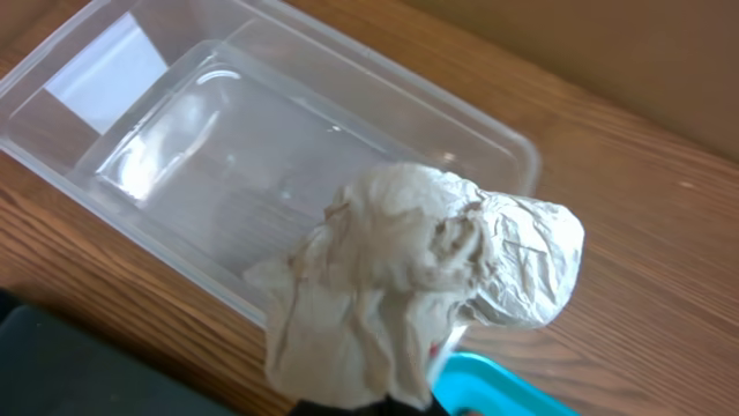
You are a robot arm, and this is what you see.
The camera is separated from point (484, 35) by 404 millimeters.
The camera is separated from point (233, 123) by 347 millimeters.
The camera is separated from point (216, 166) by 333 millimeters.
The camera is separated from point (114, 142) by 321 millimeters.
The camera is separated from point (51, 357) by 275 millimeters.
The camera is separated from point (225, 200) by 323 millimeters.
